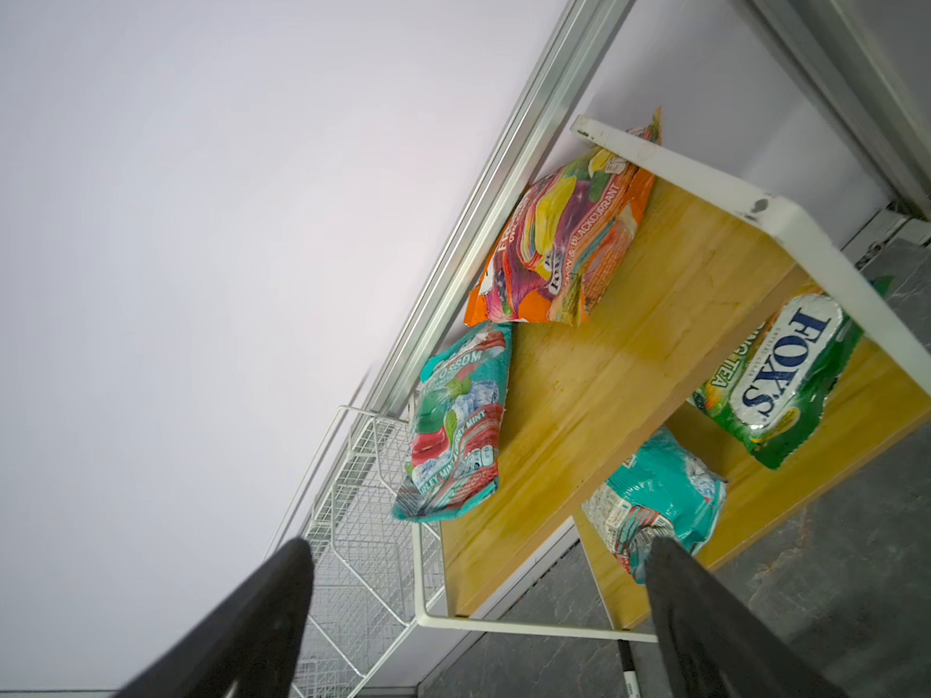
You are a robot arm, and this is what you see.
- To drag the green packet at pixel (785, 381) toward the middle of the image, which side of it do you hold, right or left?
- Left
- If this photo were mirrored horizontally, would the green packet at pixel (785, 381) appear to the right or left of the pink-orange packet at pixel (568, 242)?
- Left
- Would a small rightward shift of the gripper, as seen by the wrist camera, take it toward or away from the pink-orange packet at pixel (568, 242)?
- Toward
